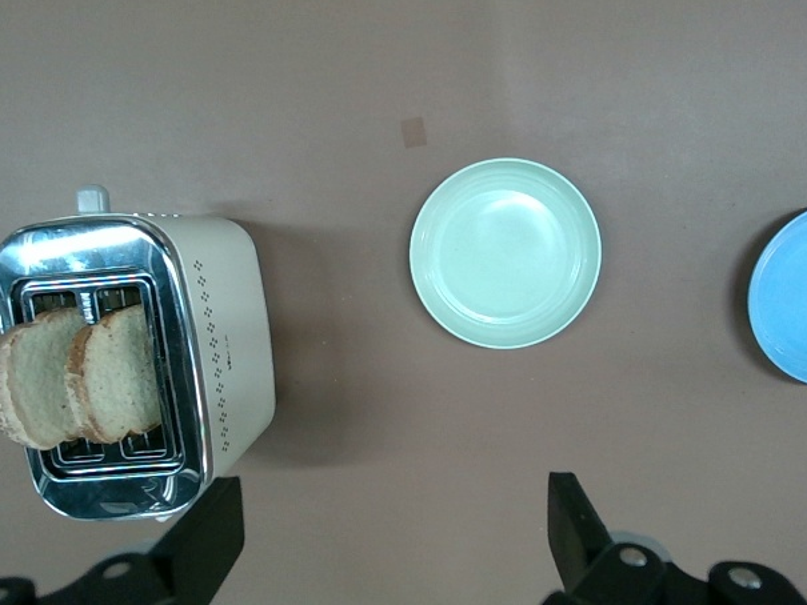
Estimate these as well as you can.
Prompt: Which is the closer of the toasted slice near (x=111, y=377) and the mint-green plate near (x=504, y=251) to the gripper's fingertips?
Response: the toasted slice

Prompt: Which side of the toaster are the gripper jaws on in the image, right or left?
Response: right

Prompt: with the toaster as reference, is the toasted slice up or down in the image
Response: down

Prompt: Would the fingertips undershoot the toaster if the gripper advanced 50 centimeters?
Response: no

